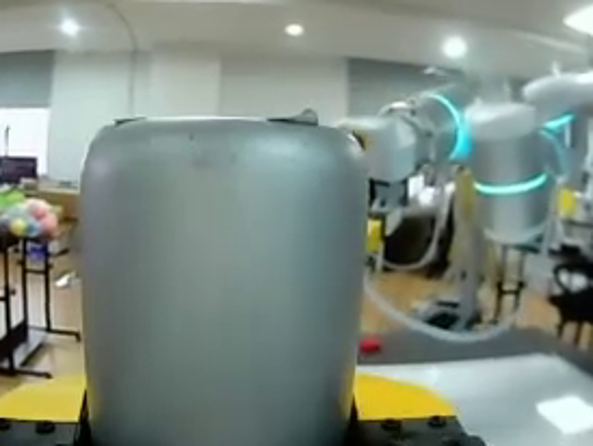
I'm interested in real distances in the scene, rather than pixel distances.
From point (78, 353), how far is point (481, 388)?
2.312 metres

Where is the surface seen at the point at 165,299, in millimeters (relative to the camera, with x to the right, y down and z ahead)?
(-19, 12, 67)

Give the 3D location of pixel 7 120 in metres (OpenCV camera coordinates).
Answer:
(-3.103, -1.078, 4.156)

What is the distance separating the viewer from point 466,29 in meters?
4.022

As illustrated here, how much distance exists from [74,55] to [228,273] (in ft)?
16.993

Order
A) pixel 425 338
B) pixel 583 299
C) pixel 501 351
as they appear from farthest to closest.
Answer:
pixel 583 299 > pixel 425 338 > pixel 501 351

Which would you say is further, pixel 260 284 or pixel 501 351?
pixel 501 351

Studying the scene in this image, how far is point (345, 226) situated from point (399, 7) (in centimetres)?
438.6

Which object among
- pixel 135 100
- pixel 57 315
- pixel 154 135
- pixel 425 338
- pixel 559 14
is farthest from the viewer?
pixel 135 100

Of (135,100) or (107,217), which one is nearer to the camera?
(107,217)

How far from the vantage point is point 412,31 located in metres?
4.173

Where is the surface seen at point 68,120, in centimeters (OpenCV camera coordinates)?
(-238.8, -106.6, 430.8)

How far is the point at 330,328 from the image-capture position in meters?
0.075

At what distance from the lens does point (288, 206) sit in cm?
6.8

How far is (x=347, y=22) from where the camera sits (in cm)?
405.1

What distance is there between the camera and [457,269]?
238.4 cm

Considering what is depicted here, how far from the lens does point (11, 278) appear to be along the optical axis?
123.35 inches

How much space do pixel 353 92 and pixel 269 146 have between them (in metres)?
4.999

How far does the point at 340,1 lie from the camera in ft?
12.377

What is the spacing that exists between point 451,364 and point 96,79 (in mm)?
4704

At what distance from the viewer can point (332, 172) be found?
0.072 m

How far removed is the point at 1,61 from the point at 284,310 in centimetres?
553.4

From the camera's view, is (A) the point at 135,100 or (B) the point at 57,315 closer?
(B) the point at 57,315
